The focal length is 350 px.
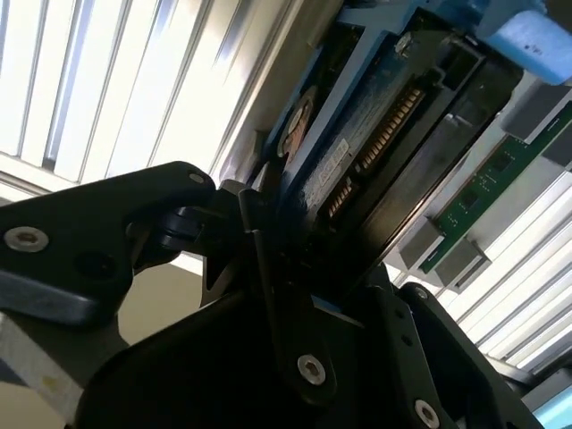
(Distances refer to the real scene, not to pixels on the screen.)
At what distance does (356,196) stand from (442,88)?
0.113ft

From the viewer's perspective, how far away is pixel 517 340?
339 mm

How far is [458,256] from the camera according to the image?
26.5 centimetres

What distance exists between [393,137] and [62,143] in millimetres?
230

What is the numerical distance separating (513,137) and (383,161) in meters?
0.18

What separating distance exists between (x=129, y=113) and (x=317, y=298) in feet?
0.61

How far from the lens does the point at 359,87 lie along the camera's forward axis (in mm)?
109

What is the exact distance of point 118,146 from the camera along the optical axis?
23.6 centimetres

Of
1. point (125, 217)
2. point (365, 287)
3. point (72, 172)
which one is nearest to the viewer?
point (125, 217)

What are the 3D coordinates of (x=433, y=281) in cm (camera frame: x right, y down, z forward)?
(12.3, 5.4, 29.2)

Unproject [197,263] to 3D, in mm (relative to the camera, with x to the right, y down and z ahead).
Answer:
(-71, 36, 280)

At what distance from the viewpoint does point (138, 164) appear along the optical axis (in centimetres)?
24.2

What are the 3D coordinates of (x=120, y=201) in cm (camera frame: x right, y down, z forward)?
(-3.9, -0.4, 8.1)

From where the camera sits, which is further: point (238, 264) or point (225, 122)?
point (225, 122)

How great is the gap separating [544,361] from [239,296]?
0.41 metres

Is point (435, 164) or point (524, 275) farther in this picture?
point (524, 275)

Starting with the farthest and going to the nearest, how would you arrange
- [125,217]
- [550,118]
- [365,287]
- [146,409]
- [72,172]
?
[72,172] > [550,118] > [365,287] > [125,217] > [146,409]

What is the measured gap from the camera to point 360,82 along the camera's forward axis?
0.358ft

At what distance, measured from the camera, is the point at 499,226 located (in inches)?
10.49

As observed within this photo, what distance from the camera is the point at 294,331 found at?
2.75 inches

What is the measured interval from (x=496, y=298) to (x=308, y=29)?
0.28m

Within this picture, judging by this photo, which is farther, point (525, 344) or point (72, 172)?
point (525, 344)

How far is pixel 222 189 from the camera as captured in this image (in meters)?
0.12
